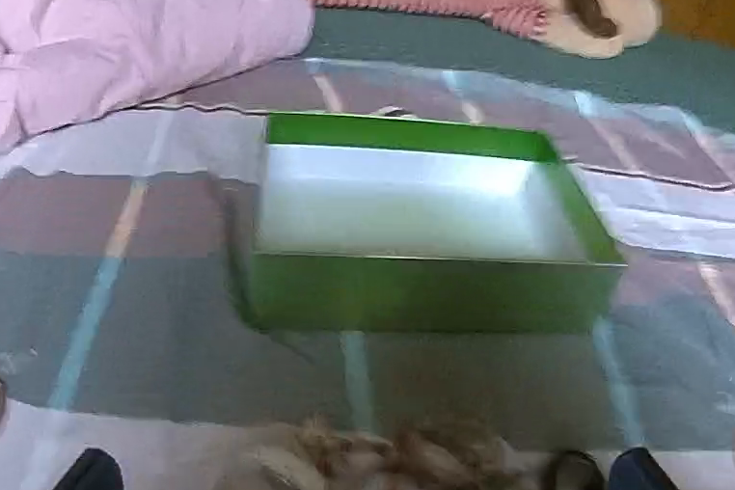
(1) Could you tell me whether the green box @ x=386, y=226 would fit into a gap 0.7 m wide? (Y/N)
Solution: Y
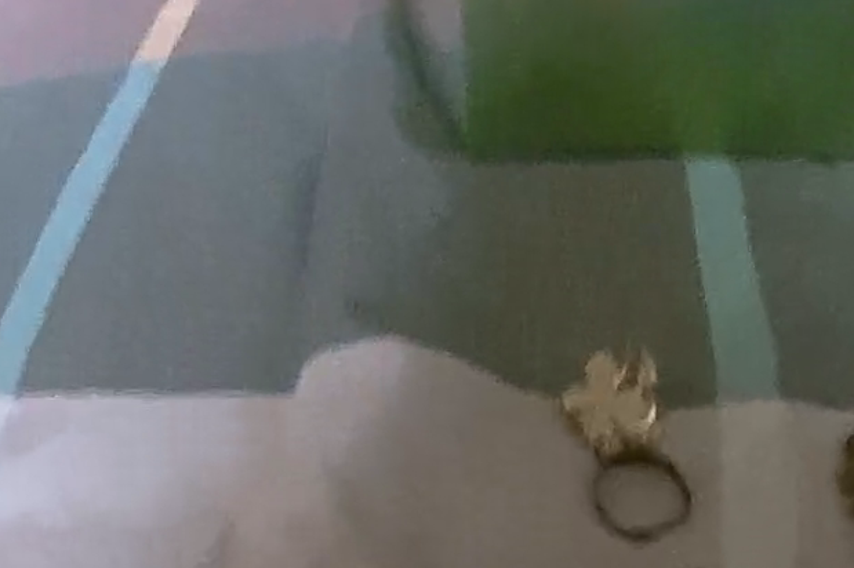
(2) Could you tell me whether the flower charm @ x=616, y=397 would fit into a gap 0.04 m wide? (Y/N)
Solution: Y
